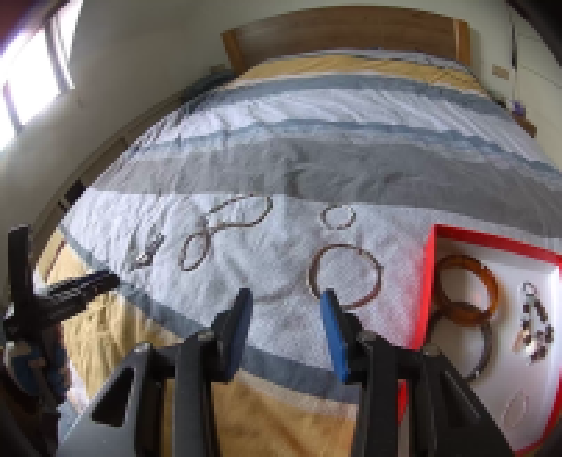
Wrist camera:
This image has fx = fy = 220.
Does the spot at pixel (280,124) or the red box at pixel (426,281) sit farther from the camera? The spot at pixel (280,124).
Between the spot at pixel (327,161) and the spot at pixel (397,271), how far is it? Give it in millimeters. 200 millimetres.
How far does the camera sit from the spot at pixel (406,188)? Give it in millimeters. 239 millimetres.
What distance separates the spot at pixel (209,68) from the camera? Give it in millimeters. 1433 millimetres.
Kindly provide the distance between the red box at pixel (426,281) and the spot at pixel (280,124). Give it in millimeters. 433 millimetres.
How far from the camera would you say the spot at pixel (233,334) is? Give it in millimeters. 78 millimetres.
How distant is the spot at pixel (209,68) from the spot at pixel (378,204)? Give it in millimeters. 2105 millimetres.
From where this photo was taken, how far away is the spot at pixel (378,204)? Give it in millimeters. 235 millimetres.
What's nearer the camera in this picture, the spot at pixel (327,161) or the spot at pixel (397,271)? The spot at pixel (397,271).
